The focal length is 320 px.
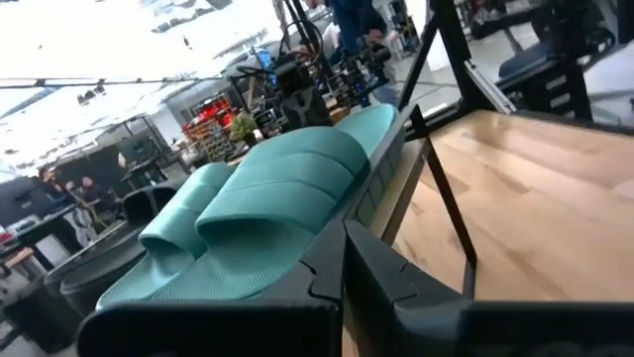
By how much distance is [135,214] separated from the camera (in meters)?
0.411

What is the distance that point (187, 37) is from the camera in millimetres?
4402

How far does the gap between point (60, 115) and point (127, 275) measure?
17.228ft

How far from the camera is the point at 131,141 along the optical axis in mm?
4526

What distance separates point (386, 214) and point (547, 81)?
75.0 cm

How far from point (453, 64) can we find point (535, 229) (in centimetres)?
49.4

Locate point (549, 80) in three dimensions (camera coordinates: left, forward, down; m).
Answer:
(-0.517, 0.713, -0.226)

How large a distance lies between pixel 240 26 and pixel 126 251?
190.19 inches

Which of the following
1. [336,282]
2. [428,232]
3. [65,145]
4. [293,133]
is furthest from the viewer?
[65,145]

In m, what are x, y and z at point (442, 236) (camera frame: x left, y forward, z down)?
(-0.149, 0.386, 0.067)

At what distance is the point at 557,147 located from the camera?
1.457ft

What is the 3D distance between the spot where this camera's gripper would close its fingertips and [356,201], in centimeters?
5.9

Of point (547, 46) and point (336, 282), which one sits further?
point (547, 46)

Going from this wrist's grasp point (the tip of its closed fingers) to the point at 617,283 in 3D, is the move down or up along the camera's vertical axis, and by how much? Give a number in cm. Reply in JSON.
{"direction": "down", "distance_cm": 5.9}

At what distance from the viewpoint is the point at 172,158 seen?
466.9 centimetres

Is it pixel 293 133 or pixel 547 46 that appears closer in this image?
pixel 293 133

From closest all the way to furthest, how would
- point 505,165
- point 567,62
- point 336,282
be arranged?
point 336,282 → point 505,165 → point 567,62

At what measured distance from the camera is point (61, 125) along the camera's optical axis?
13.936ft

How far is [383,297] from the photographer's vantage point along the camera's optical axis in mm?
62

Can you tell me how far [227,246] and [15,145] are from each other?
541.8 cm

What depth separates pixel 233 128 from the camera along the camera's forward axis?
81.85 inches

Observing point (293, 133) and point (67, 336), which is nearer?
point (293, 133)

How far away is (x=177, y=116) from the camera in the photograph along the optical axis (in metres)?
4.573

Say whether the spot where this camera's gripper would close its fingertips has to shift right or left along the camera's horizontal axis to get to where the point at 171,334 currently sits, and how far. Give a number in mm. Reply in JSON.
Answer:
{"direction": "left", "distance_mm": 26}

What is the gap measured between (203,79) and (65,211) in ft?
8.047

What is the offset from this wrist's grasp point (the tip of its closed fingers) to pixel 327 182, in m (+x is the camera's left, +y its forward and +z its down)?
(0.006, 0.061, -0.018)

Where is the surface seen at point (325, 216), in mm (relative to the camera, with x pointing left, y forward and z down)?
(-3, 160, 18)
